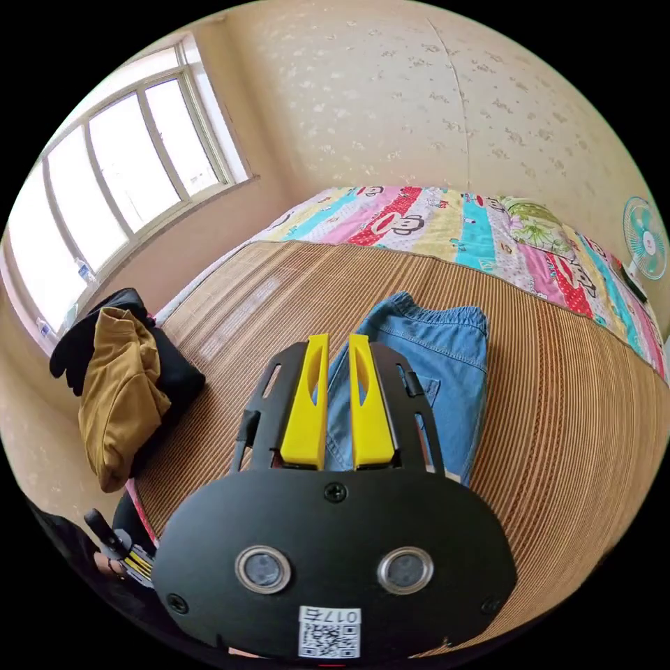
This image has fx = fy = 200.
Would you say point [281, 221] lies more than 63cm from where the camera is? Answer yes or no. Yes
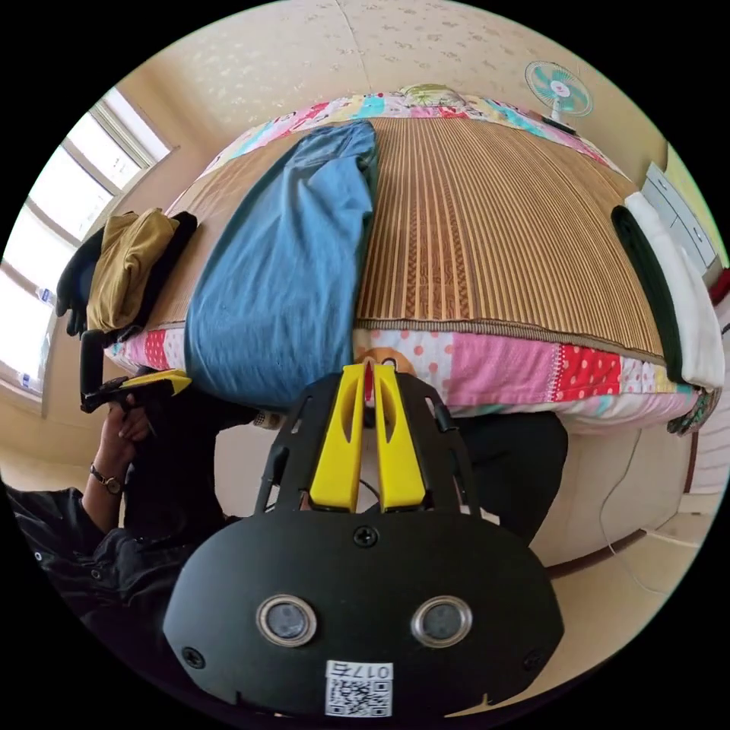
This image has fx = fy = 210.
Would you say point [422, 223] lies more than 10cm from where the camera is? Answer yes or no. Yes
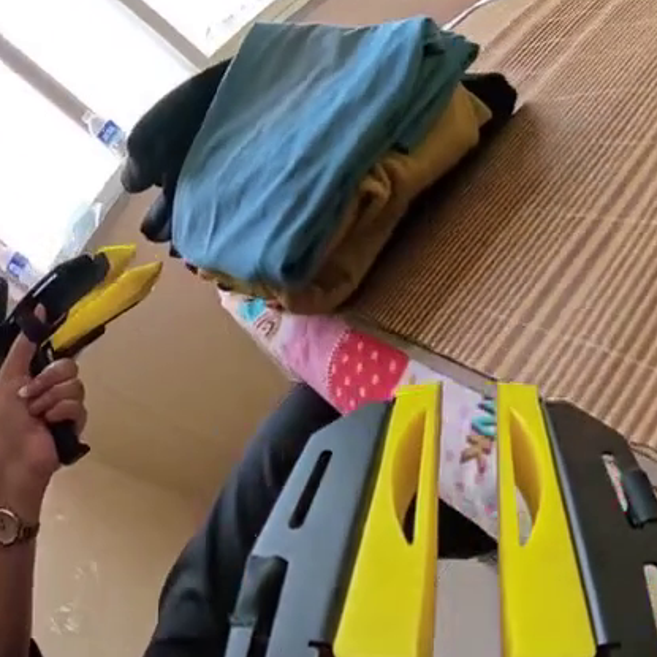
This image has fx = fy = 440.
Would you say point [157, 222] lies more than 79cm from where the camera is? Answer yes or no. No
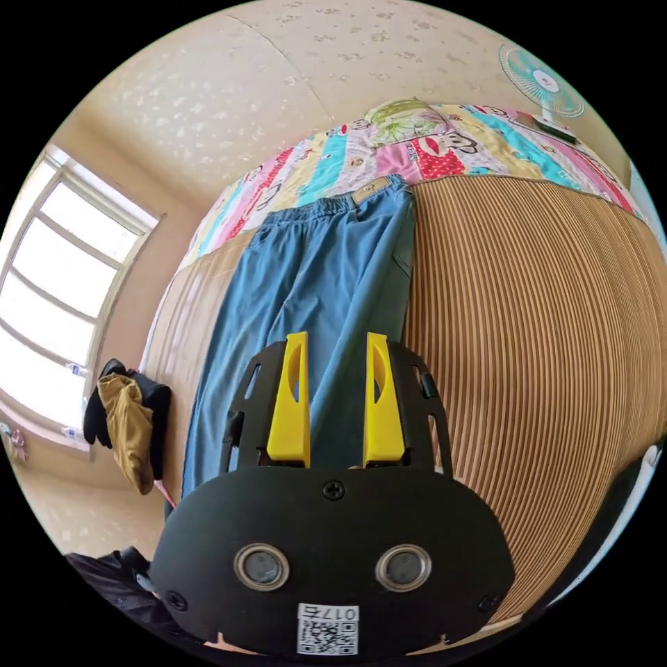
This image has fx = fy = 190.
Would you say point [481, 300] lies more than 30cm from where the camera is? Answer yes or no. No
